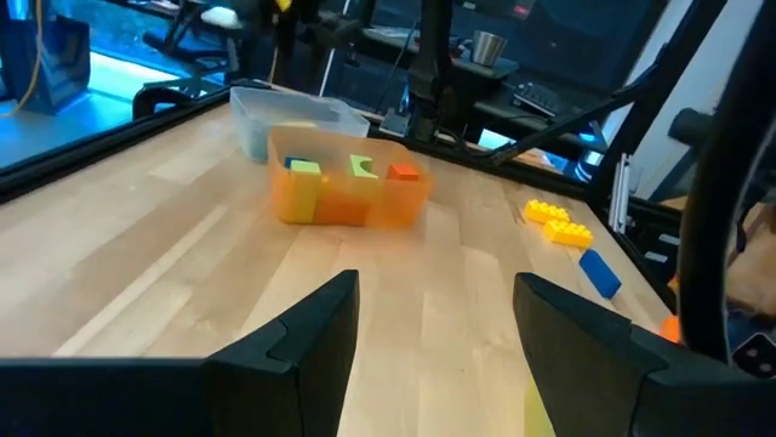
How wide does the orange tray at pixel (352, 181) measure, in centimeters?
about 18.7 cm
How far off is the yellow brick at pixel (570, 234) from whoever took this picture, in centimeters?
about 57.5 cm
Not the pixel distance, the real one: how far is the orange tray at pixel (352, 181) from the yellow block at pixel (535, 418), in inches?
about 11.1 in
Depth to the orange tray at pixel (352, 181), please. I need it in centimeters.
about 43.3 cm
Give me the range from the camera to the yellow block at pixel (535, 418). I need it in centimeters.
about 29.6 cm
